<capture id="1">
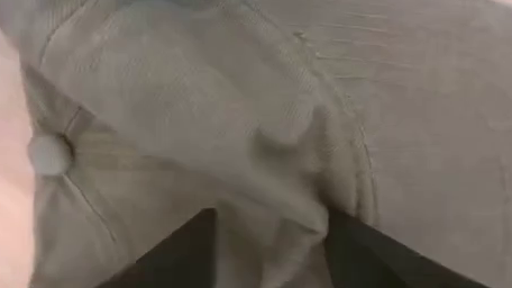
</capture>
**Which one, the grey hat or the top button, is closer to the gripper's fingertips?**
the grey hat

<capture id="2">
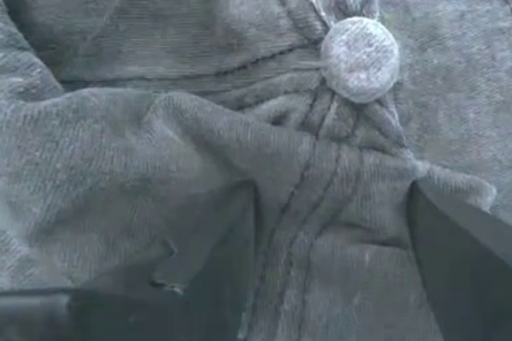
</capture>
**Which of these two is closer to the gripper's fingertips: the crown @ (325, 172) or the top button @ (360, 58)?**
the crown

